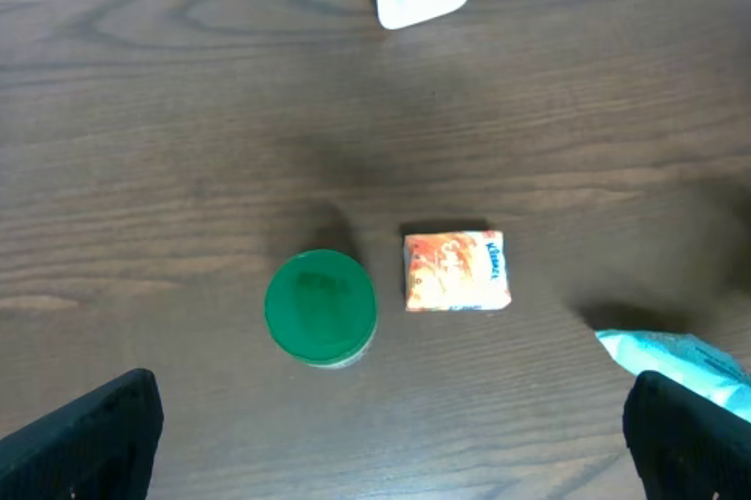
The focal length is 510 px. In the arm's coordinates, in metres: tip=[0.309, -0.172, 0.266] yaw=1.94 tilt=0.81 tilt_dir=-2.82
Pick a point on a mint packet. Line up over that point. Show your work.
Mint packet: at (675, 355)
Spot straight below the gripper: (368, 403)
Error right in the picture ≈ 0.180 m
Error up in the picture ≈ 0.028 m
Picture right, in the arm's axes = (cos(yaw), sin(yaw)) = (cos(1.94), sin(1.94)) = (-0.361, 0.933)
Picture up, in the arm's axes = (-sin(yaw), cos(yaw)) = (-0.933, -0.361)
Move = error right × picture right + error up × picture up = 0.180 × (-0.361, 0.933) + 0.028 × (-0.933, -0.361) = (-0.091, 0.158) m
New position = tip + move = (0.309, -0.172) + (-0.091, 0.158) = (0.218, -0.014) m
Length of the move = √((-0.091)² + 0.158²) = 0.182 m
Lined up to begin with (within 0.02 m)? 0.182 ≥ 0.02, so no
